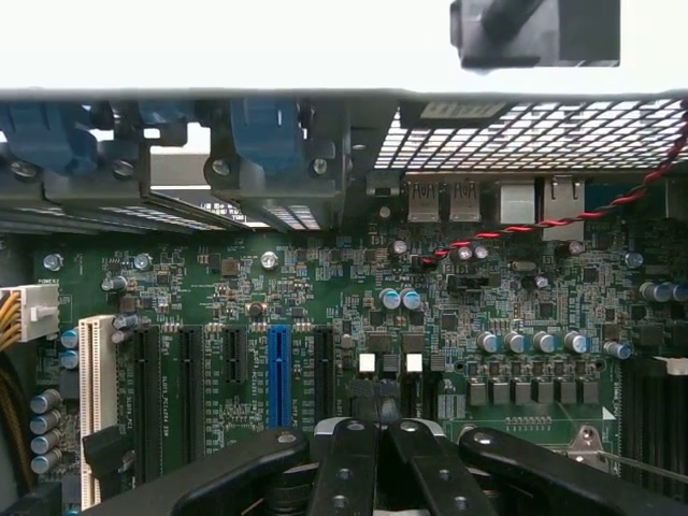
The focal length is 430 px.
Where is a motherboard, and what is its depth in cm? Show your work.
Location: (244, 333)
Endpoints: (38, 374), (643, 346)
Span in the image = √((643 − 38)² + (374 − 346)²) = 606 px
True span ≈ 28.6 cm
Depth = focal length × true span ÷ span in the image = 430 × 28.6 ÷ 606 = 20.3 cm
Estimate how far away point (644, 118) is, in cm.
10.2
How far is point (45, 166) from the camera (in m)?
0.079
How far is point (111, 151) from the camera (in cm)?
8.6
